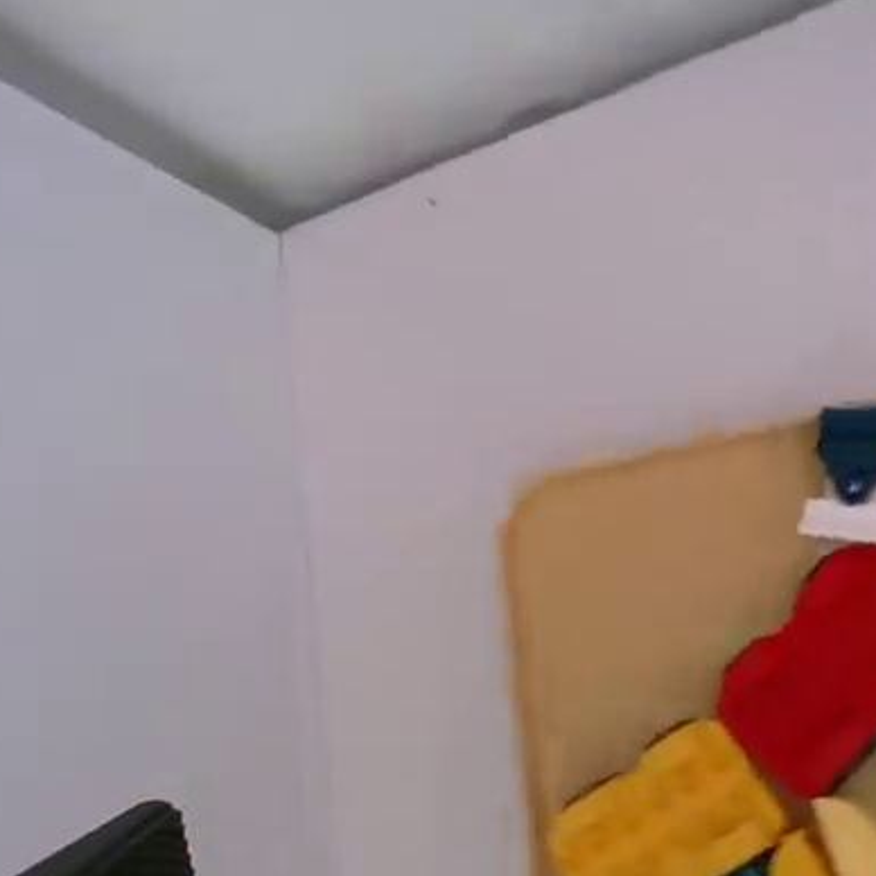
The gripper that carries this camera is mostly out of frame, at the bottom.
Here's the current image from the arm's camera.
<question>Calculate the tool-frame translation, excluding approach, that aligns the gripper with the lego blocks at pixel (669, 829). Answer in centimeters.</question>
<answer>You'd move 4.2 cm right and 19.5 cm down.</answer>
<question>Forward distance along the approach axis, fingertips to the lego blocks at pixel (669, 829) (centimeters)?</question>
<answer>19.7 cm.</answer>
